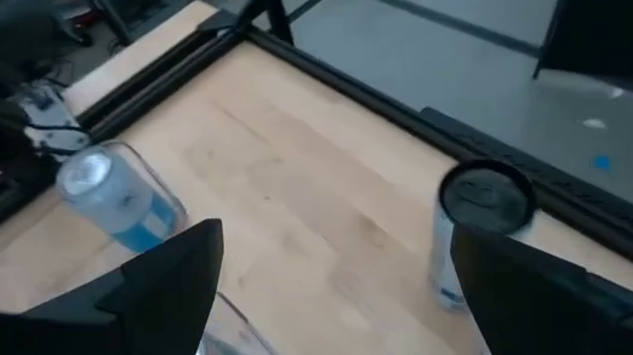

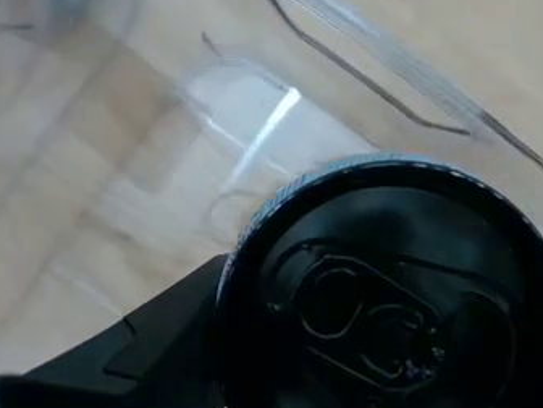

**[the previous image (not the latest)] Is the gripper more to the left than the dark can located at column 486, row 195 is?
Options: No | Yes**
Yes

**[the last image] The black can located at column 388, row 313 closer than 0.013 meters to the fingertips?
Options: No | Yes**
No

